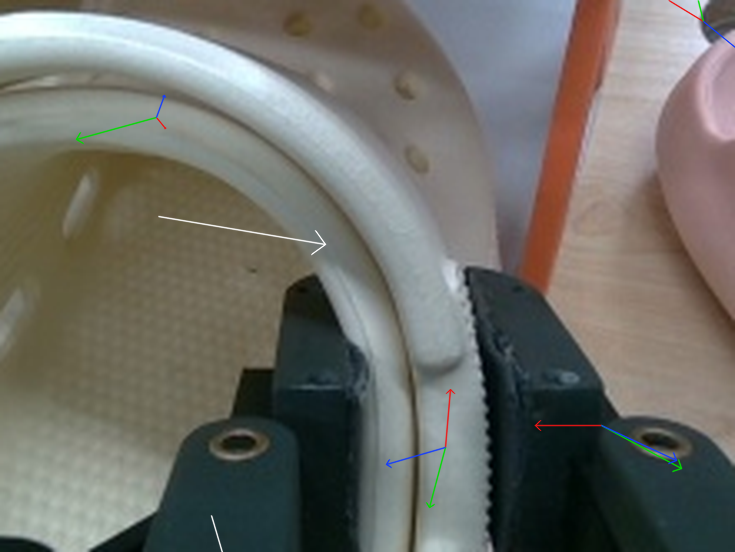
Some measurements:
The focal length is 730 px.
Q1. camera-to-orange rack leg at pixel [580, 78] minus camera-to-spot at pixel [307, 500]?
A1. roughly 0.089 meters

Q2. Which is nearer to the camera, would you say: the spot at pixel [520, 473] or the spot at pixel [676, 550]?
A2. the spot at pixel [676, 550]

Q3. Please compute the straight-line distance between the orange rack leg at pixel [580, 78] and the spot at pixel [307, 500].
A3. roughly 0.125 meters

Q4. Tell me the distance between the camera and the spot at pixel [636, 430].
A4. roughly 0.073 meters

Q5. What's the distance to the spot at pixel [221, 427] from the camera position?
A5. roughly 0.073 meters

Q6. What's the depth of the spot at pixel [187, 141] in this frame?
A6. roughly 0.081 meters

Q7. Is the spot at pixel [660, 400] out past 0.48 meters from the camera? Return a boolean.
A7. false

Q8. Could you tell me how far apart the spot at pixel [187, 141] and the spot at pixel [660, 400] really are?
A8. roughly 0.159 meters

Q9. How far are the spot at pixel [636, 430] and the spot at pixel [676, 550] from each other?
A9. roughly 0.018 meters

